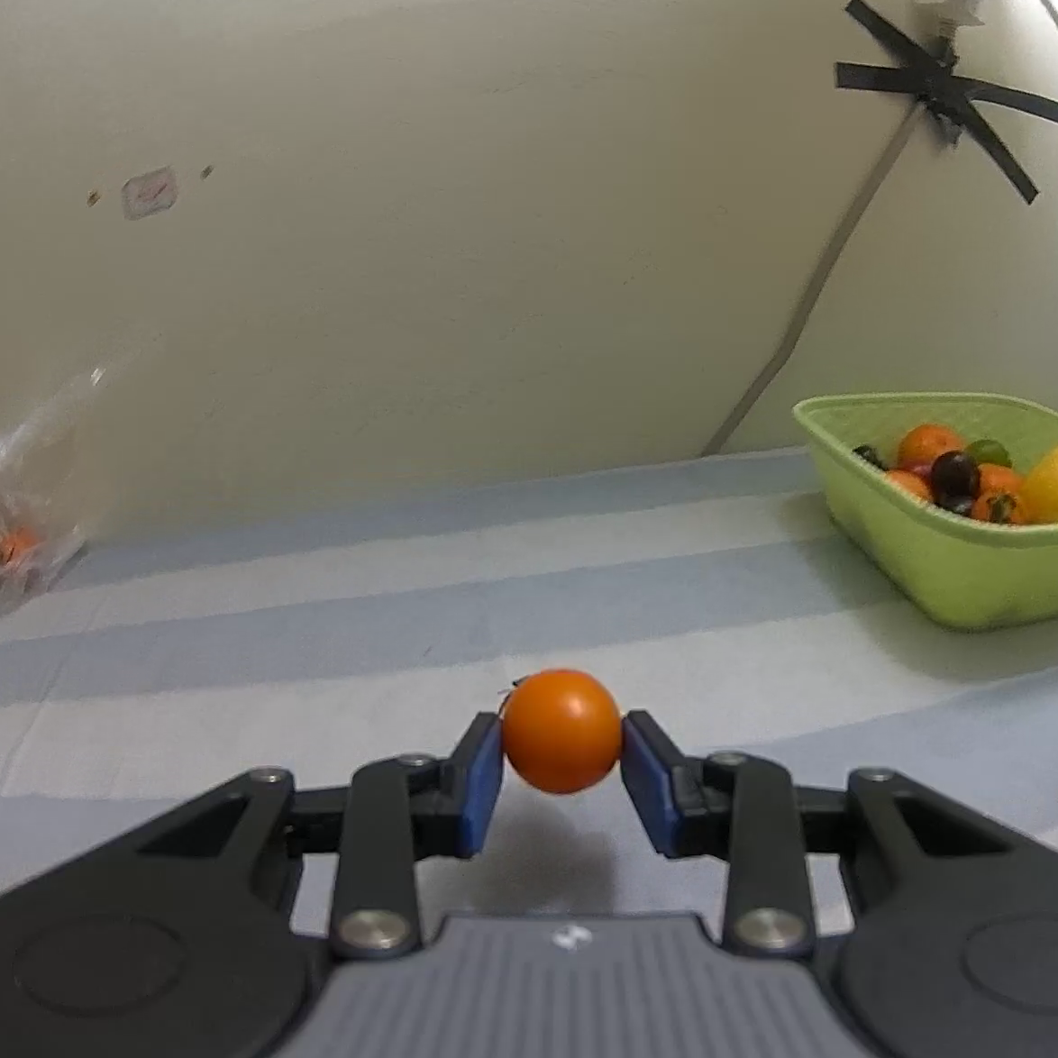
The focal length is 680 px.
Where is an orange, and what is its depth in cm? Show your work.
Location: (557, 719)
Edges: (561, 669), (561, 793)
Apparent size = 793 - 669 = 124 px
True size ≈ 2.7 cm
Distance = focal length · true size / apparent size = 680 · 2.7 / 124 = 14.8 cm
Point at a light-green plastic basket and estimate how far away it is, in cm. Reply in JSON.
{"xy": [968, 573], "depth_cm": 22.1}
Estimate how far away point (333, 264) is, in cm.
34.4
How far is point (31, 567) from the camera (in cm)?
33.5
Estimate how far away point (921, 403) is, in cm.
35.0
